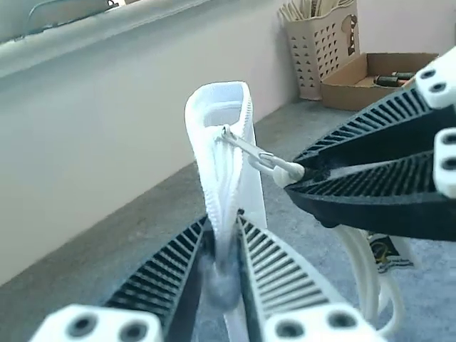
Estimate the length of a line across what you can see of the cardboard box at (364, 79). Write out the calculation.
Physical size ≈ 22.9 cm
Edge pixels: (323, 103), (412, 53)
Size in pixels = sqrt((412 - 323)^2 + (103 - 53)^2) = 102 px
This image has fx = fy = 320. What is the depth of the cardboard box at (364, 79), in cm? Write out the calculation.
Depth = focal length * physical size / size in pixels = 320 * 22.9 / 102 = 71.8 cm
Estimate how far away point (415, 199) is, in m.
0.105
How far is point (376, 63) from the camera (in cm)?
79.0
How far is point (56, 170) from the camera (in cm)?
49.5
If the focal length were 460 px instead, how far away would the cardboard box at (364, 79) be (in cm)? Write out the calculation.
Depth = focal length * physical size / size in pixels = 460 * 22.9 / 102 = 103.3 cm
